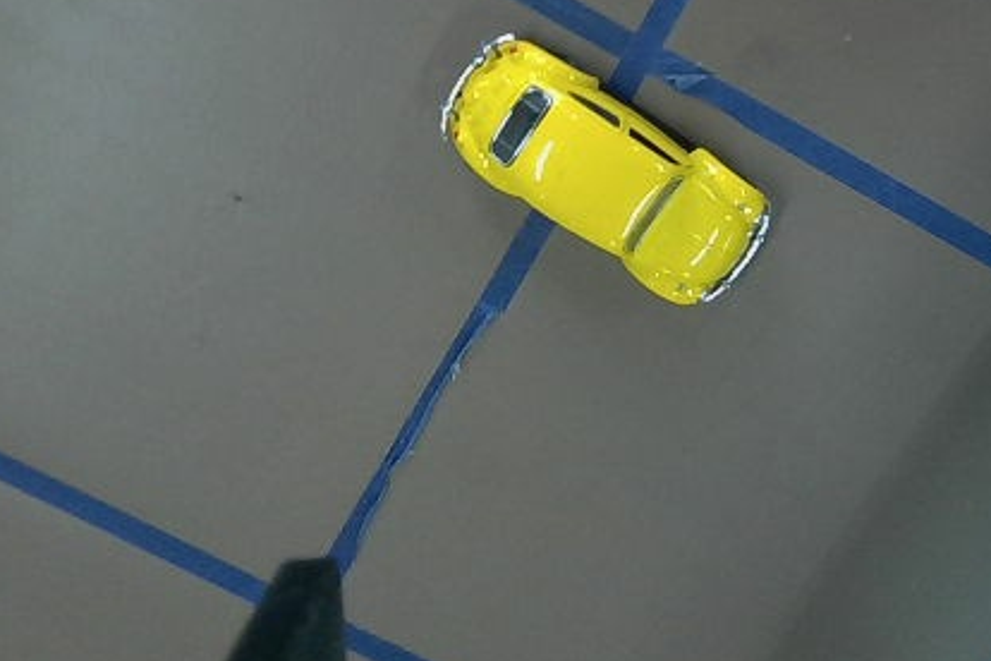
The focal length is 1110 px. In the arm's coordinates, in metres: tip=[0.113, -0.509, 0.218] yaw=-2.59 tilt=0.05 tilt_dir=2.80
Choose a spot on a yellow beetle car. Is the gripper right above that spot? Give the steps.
Yellow beetle car: at (530, 120)
Spot straight below the gripper: (608, 259)
Gap right in the image: about -0.024 m
Gap up in the image: about 0.045 m
Image right, in the arm's axes = (cos(yaw), sin(yaw)) = (cos(-2.59), sin(-2.59)) = (-0.852, -0.524)
Image up, in the arm's axes = (-sin(yaw), cos(yaw)) = (0.524, -0.852)
Move = gap right * image right + gap up * image up = -0.024 * (-0.852, -0.524) + 0.045 * (0.524, -0.852) = (0.044, -0.026) m
Goal = tip + move = (0.113, -0.509) + (0.044, -0.026) = (0.157, -0.535) m
Distance to move = sqrt(0.044^2 + (-0.026)^2) = 0.051 m
Lined up (within 0.02 m)? 0.051 >= 0.02, so no
